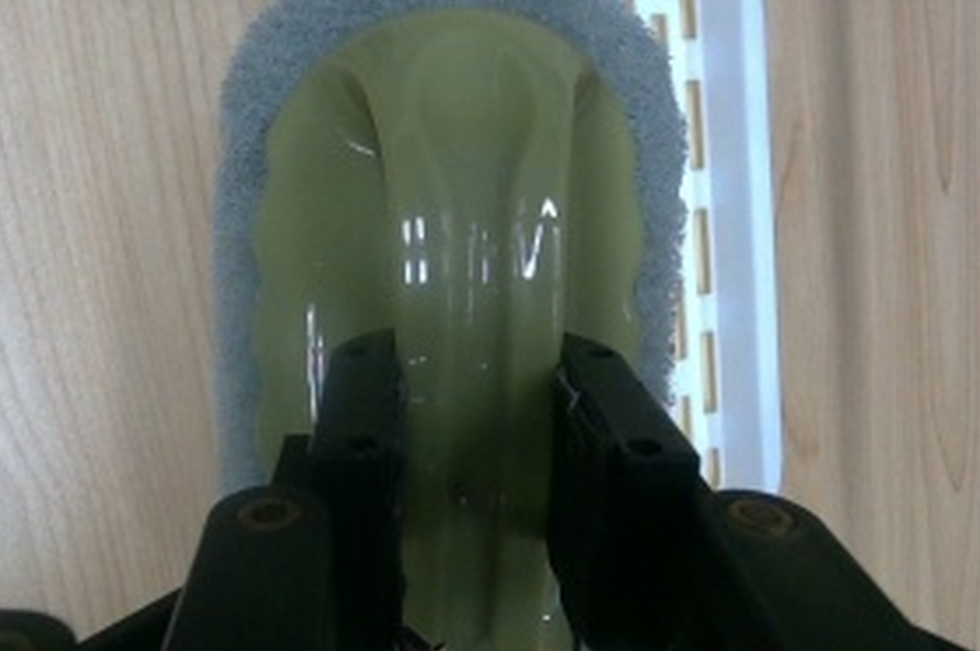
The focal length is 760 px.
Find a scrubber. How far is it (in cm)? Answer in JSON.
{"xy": [449, 208], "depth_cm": 9.1}
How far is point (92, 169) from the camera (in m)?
0.16
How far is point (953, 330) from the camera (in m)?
0.25
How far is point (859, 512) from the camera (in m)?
0.24
